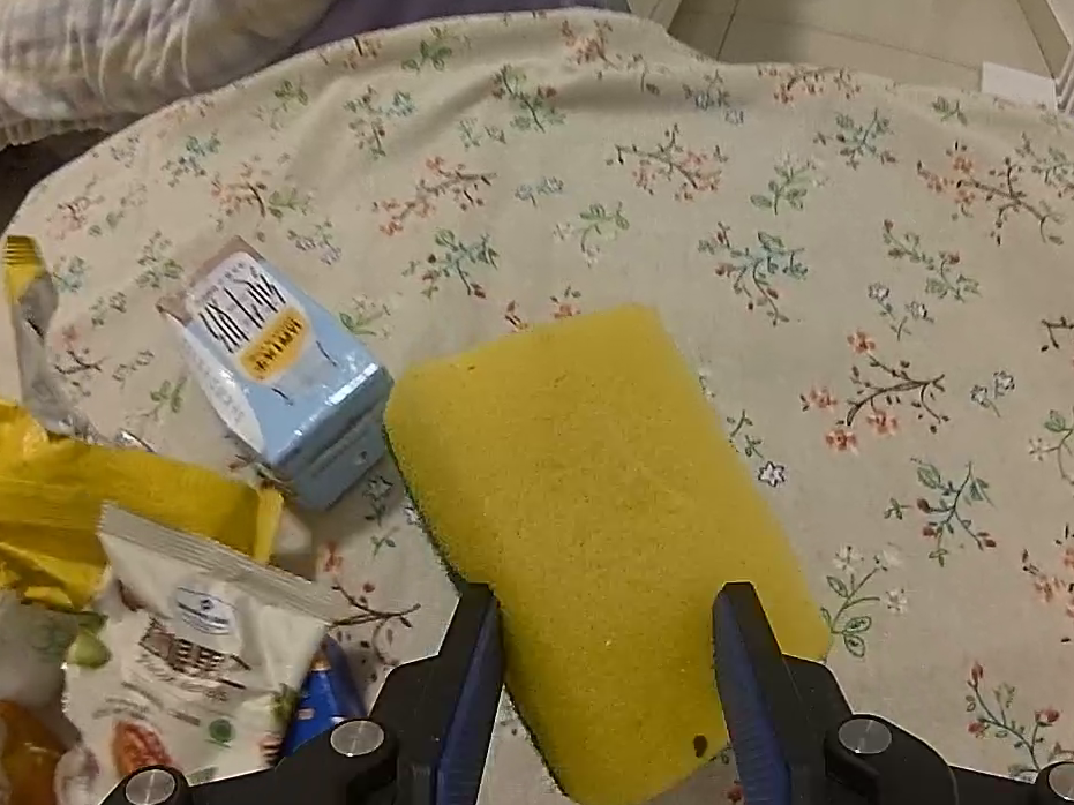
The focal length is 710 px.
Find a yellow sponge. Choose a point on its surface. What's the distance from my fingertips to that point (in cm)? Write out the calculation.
Where the fingertips would meet: pixel (618, 620), depth: about 12.9 cm
Yellow sponge: pixel (564, 458), depth: about 12.6 cm
Ahead = object depth - fingertip depth = 12.6 - 12.9 = -0.3 cm
Right of the fingertips: about -1.0 cm
Down from the fingertips: about -3.1 cm
Total distance = sqrt(ahead^2 + right^2 + down^2) = sqrt((-0.3)^2 + (-1.0)^2 + (-3.1)^2) = 3.3 cm
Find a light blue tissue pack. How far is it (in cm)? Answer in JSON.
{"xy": [290, 380], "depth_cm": 21.7}
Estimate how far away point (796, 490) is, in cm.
23.5
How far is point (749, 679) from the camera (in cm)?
9.0
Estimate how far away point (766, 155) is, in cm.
32.2
